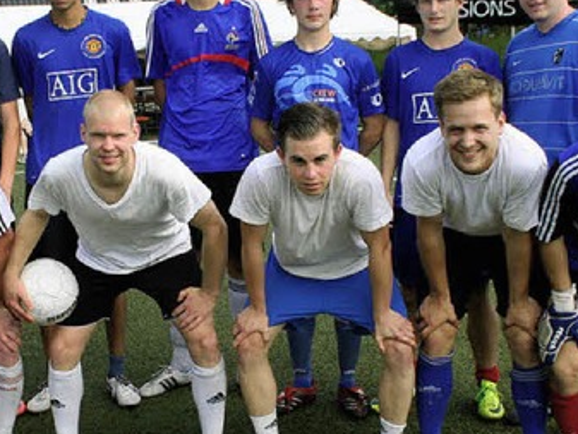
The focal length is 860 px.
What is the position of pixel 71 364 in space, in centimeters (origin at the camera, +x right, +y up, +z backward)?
(-87, -59, -339)

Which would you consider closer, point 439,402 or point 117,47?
point 439,402

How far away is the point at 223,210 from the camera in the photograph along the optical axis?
13.8 feet

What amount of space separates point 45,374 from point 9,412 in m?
1.08

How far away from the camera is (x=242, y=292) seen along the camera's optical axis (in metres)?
4.24

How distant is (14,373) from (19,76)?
152cm

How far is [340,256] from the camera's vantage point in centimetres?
350

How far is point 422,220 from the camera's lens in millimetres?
3298

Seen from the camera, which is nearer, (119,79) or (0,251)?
(0,251)

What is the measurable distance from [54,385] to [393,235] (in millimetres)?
1598

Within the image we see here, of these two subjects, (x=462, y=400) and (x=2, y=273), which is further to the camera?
(x=462, y=400)

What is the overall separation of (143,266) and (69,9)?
1401 millimetres

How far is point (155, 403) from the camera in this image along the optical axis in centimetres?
418

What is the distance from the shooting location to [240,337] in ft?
11.0

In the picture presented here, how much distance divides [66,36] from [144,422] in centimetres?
188

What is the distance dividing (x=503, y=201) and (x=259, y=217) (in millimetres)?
884

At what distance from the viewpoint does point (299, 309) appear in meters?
3.43

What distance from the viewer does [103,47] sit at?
4.11 metres

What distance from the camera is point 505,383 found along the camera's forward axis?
4.37 m

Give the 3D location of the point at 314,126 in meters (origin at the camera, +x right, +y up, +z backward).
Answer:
(0.09, 0.32, -3.09)

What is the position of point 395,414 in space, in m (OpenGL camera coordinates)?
(0.40, -0.76, -3.38)
